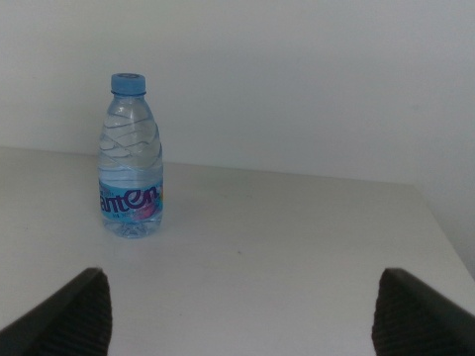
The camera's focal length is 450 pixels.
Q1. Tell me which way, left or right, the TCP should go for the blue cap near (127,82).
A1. left

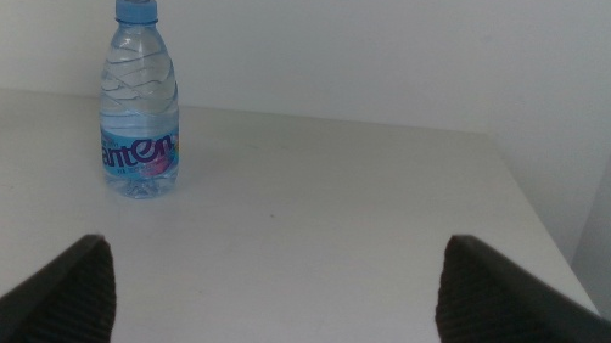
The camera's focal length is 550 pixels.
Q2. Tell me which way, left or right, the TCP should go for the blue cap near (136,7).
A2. left

